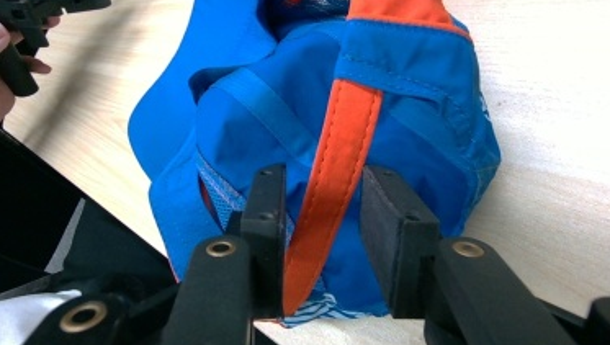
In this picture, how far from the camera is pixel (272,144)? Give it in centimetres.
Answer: approx. 14.0 cm
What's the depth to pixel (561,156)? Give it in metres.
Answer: approx. 0.128 m
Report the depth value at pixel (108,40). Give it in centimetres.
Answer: approx. 36.7 cm
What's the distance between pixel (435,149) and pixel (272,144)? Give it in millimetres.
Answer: approx. 63 mm
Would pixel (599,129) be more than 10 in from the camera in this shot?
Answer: no
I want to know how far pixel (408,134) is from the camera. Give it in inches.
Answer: approx. 3.9 in
